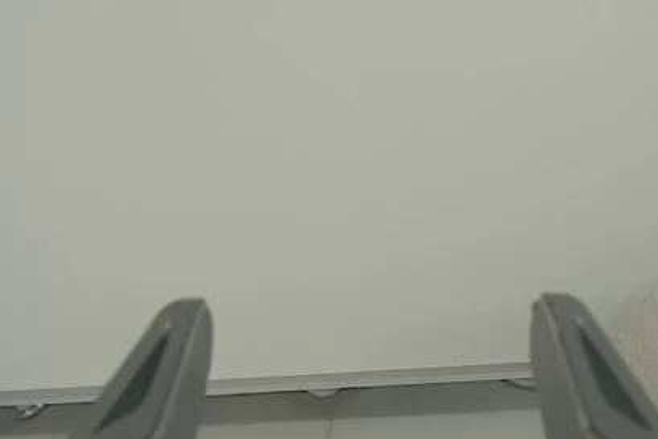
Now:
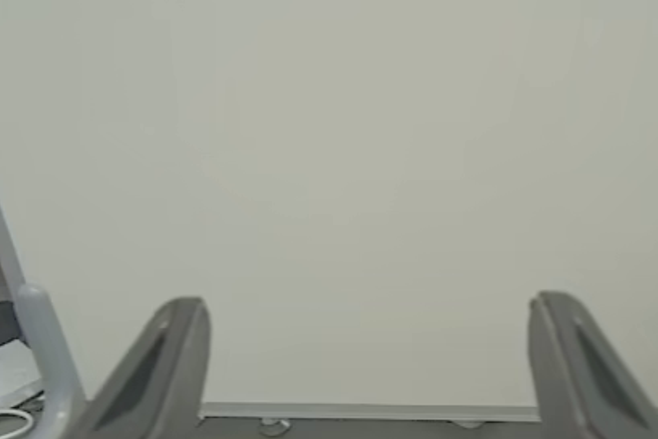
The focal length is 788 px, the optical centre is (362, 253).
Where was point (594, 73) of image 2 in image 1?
[422, 21]
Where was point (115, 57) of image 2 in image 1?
out of view
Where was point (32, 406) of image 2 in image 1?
out of view
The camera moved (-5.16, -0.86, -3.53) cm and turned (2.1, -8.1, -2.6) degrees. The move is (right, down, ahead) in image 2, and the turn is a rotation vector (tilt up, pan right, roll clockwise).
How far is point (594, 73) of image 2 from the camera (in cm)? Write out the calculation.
Match in image 1: (422, 21)
Lens distortion: small
With the camera's turn undone = (422, 21) rotated by (-2.1, 8.1, 2.6) degrees = (545, 53)
Parallax in x = 545 − 594 = -49 px
Pixels from centre = 545 − 362 = 183 px
Depth = (focal length × move right − pixels from centre × move ahead) ÷ parallax = (788 × (-5.16) − 183 × (-3.53)) ÷ (-49) = (-4066.08 − (-645.99)) ÷ (-49) = -3420.09 ÷ (-49) = 69.8 cm
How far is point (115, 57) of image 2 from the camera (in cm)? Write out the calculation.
Match in image 1: out of view, so can't triangulate
Depth ≈ 76.7 cm
